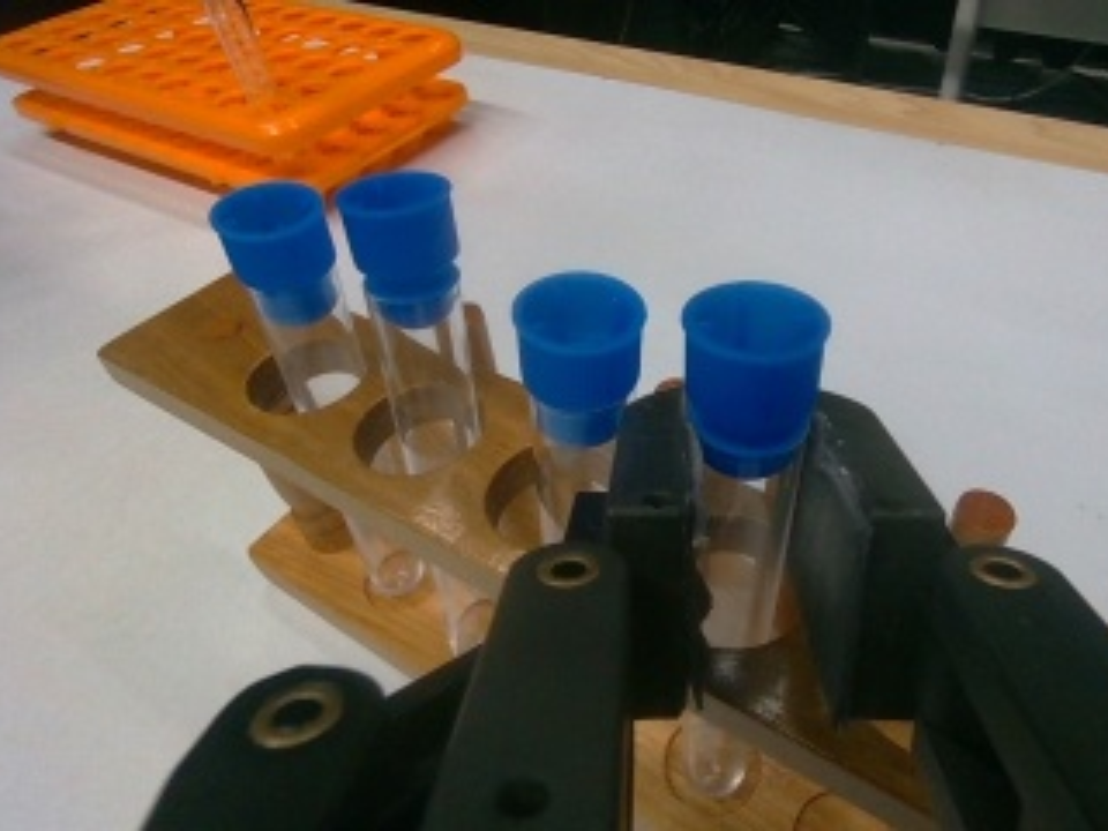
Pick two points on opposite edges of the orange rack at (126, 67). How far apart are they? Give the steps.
True span ≈ 22.1 cm
Edge pixels: (28, 86), (460, 100)
Span in pixels = √((460 - 28)² + (100 - 86)²) = 432 px
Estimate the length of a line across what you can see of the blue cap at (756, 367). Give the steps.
True span ≈ 1.9 cm
Edge pixels: (756, 282), (756, 476)
Span in pixels = 476 - 282 = 194 px
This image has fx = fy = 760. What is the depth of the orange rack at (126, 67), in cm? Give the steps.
Distance from the camera = focal length × true span / span in pixels = 760 × 22.1 / 432 = 38.9 cm
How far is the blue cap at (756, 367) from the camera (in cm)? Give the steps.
Distance from the camera = focal length × true span / span in pixels = 760 × 1.9 / 194 = 7.4 cm
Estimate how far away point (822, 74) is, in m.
1.93
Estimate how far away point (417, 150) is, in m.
0.39
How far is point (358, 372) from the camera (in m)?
0.14
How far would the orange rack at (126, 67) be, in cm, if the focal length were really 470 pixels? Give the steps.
Distance from the camera = focal length × true span / span in pixels = 470 × 22.1 / 432 = 24.0 cm
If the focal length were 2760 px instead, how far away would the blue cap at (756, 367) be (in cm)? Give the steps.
Distance from the camera = focal length × true span / span in pixels = 2760 × 1.9 / 194 = 27.0 cm
